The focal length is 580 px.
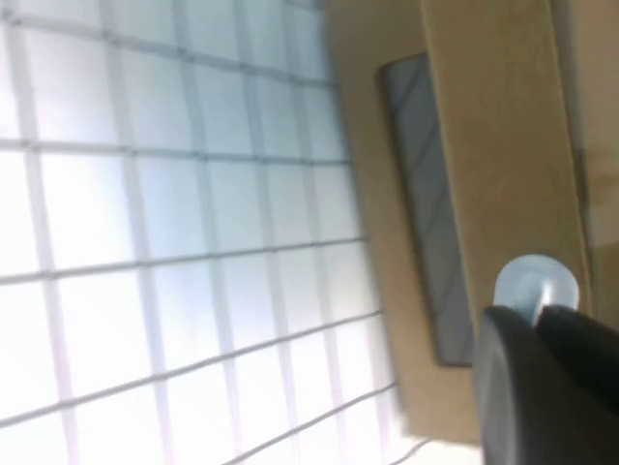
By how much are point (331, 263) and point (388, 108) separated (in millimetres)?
95

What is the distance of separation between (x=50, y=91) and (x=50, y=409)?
0.387 feet

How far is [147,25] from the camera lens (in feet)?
0.86

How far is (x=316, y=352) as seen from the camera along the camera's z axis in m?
0.32

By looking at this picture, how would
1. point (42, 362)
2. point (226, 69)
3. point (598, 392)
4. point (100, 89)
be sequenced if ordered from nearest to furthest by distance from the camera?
point (598, 392)
point (42, 362)
point (100, 89)
point (226, 69)

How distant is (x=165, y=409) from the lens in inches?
9.68

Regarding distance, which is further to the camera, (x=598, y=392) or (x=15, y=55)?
(x=15, y=55)

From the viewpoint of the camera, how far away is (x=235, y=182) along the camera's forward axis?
0.956 feet

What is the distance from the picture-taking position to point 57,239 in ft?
0.72

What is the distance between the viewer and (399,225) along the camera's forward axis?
1.137ft

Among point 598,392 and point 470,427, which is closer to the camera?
point 598,392

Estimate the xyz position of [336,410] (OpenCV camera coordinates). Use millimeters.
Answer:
(19, 96, 330)

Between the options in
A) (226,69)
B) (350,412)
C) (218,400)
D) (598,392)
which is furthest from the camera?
(350,412)

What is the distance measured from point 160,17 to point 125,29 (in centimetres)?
2.2

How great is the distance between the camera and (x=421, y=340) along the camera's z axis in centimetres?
35.2

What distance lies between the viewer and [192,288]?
0.26m

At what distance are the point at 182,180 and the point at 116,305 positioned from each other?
0.214 feet

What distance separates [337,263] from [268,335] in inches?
2.80

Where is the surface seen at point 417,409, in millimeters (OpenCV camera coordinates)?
(71, 105, 364)

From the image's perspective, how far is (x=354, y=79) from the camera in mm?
344

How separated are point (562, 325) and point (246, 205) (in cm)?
20.7

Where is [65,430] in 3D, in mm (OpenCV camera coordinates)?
(-85, 69, 213)

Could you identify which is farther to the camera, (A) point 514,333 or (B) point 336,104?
(B) point 336,104
